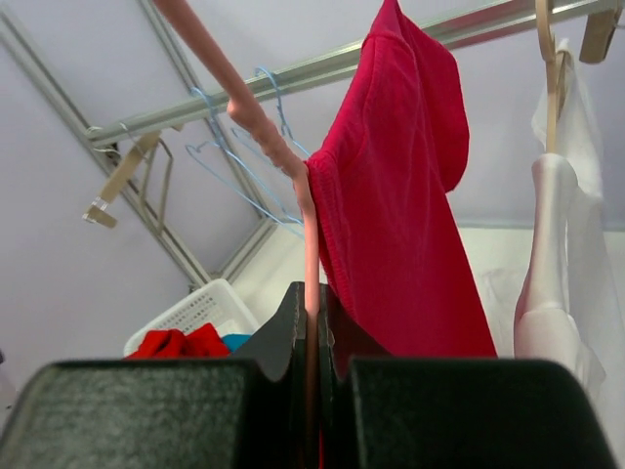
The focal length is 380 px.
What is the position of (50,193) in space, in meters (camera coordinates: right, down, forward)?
(-0.526, -0.088, 0.748)

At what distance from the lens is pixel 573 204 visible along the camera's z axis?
328 millimetres

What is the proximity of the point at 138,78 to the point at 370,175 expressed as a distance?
0.921 metres

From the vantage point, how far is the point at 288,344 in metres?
0.085

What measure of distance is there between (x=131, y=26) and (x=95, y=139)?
316mm

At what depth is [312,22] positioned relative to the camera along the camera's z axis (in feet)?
2.472

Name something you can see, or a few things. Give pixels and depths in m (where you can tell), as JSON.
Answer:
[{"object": "red shirt", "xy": [399, 195], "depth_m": 0.180}, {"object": "white garment", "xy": [566, 244]}]

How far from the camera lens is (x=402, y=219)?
0.182 meters

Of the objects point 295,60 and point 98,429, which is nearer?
point 98,429

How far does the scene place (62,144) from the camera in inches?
29.65

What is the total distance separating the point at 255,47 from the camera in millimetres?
857

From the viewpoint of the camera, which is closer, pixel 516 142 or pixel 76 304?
pixel 516 142

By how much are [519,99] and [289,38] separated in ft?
1.539

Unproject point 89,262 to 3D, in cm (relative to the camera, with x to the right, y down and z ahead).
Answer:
(-49.3, 5.1, 82.3)

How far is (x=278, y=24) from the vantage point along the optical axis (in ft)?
2.599

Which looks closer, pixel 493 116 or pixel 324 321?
pixel 324 321

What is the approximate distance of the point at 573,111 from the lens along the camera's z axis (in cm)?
38.7

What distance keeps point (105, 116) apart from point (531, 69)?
2.778 feet
